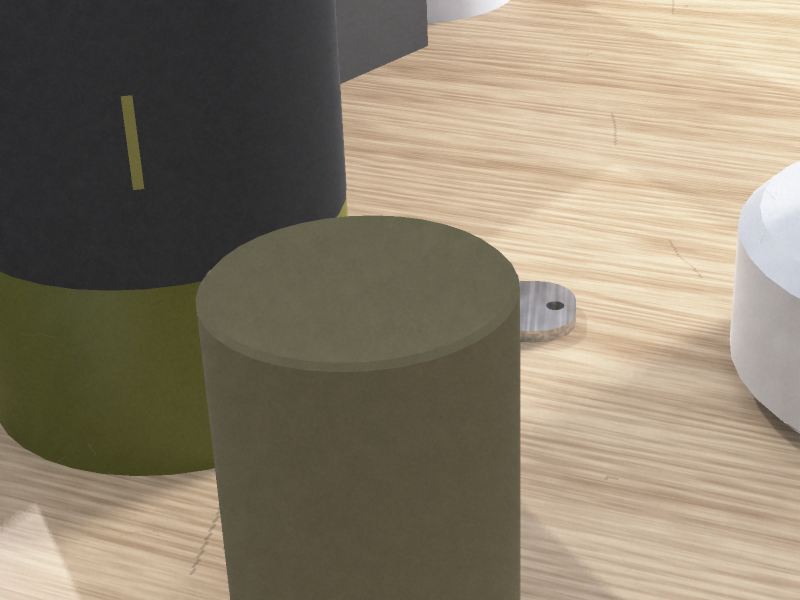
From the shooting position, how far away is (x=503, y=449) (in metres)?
0.18

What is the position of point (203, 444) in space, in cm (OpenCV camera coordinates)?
(-3.7, 2.7, 29.2)

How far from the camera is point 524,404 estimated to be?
310 mm

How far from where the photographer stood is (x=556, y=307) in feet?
1.12

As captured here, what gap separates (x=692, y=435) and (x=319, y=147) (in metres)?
0.09

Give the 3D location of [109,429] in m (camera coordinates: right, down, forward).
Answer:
(-0.054, 0.024, 0.289)

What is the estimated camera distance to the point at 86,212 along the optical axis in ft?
0.88

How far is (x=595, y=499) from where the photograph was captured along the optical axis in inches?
11.08

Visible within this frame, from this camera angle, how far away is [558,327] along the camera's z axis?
0.33 metres

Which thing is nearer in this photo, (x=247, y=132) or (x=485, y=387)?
(x=485, y=387)

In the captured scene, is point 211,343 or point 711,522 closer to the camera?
point 211,343

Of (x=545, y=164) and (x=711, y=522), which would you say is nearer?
(x=711, y=522)

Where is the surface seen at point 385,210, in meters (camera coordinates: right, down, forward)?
(-0.004, -0.023, 0.393)

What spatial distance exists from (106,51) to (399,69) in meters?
0.24

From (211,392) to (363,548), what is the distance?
2.5 centimetres

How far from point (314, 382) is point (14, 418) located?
0.15m

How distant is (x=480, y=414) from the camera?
6.72 inches

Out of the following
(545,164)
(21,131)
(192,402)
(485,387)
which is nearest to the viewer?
(485,387)

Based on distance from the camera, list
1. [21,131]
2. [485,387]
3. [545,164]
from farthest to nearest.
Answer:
[545,164] → [21,131] → [485,387]

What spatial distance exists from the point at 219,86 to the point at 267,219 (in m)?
0.03

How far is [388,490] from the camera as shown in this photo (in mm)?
169

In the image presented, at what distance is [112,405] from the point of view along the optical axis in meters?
0.29

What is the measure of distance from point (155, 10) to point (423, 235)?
0.283 ft
